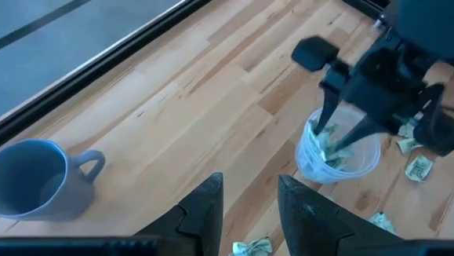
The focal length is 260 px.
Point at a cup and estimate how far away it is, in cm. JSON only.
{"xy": [34, 184], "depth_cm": 33.4}
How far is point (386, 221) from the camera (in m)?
0.38
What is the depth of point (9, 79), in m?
1.49
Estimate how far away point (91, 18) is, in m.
1.74
